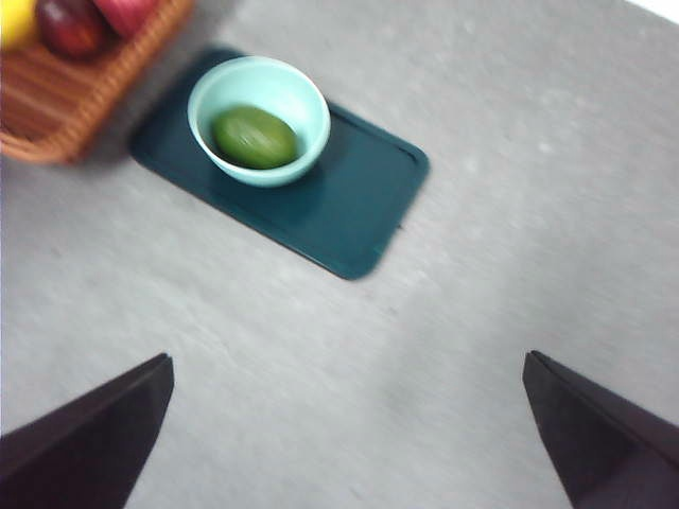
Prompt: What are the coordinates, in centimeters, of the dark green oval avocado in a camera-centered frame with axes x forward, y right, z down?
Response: [42.5, -8.3, -10.2]

